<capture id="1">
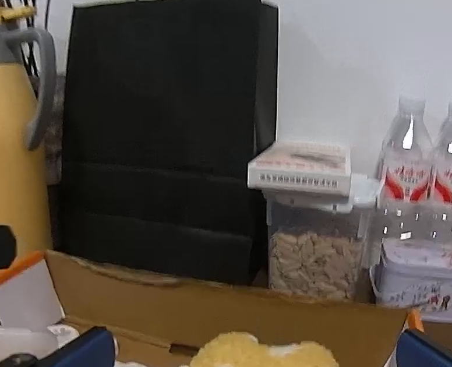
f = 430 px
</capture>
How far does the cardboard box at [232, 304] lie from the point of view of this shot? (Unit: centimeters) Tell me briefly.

Close to 33.0 centimeters.

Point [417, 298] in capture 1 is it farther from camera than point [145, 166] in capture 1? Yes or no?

no

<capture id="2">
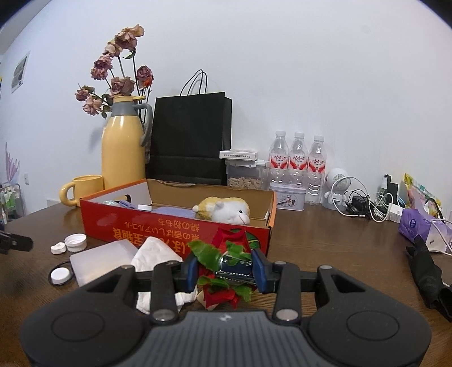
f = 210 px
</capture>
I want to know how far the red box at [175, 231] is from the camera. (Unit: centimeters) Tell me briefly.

Estimated at 27.2 centimeters.

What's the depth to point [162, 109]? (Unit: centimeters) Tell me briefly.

Looks like 63.0 centimeters.

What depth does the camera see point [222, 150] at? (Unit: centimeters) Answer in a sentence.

I'd say 60.7 centimeters.

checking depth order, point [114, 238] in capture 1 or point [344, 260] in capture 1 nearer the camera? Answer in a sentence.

Point [344, 260] in capture 1 is closer to the camera.

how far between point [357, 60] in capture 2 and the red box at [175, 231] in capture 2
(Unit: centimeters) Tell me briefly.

81.7 centimeters

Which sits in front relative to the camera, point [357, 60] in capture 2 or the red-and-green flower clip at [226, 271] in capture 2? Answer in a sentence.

The closer one is the red-and-green flower clip at [226, 271] in capture 2.

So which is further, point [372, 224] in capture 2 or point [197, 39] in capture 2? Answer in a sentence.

I think point [197, 39] in capture 2.

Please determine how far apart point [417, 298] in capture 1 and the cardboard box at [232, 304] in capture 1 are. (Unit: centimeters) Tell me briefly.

approx 20.8 centimeters

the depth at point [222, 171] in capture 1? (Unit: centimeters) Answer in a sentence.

It's about 46.4 centimeters away.

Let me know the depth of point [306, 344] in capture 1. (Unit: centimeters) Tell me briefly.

26.7 centimeters or so.

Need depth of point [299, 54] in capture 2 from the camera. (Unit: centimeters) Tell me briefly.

Close to 56.8 centimeters.

